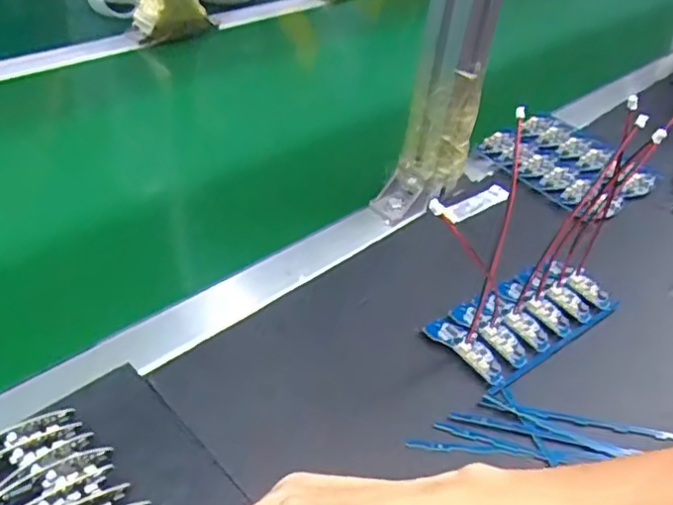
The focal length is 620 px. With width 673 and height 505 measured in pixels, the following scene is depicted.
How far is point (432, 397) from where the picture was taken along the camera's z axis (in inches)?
16.53

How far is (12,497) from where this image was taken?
0.329 m

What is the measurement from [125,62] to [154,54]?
99 millimetres

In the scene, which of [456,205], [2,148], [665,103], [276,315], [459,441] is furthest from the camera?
[2,148]

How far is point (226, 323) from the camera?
1.518ft

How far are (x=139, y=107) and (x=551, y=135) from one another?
55.5 centimetres

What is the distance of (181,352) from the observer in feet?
1.417

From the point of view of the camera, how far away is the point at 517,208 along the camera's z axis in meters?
0.588

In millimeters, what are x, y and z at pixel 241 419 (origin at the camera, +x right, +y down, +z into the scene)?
(-59, 104, 390)

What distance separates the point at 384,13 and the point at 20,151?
0.642 meters

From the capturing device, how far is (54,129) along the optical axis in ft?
3.331

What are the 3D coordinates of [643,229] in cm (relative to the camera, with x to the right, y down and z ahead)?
(28.4, -2.1, 56.6)

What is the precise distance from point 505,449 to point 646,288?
222 mm

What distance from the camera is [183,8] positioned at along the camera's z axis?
76.5 centimetres

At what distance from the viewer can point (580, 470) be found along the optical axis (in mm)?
286

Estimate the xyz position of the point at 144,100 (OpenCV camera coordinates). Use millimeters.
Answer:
(-265, -209, 863)

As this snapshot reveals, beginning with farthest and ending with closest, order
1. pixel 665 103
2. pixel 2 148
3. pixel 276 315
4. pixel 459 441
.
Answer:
pixel 2 148 > pixel 665 103 > pixel 276 315 > pixel 459 441

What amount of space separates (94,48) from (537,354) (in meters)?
0.677

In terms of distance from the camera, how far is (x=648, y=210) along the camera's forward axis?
58.8cm

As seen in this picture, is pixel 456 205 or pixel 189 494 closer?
pixel 189 494

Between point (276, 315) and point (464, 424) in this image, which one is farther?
point (276, 315)

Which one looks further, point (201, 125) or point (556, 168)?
point (201, 125)

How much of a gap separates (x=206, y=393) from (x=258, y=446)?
50 millimetres
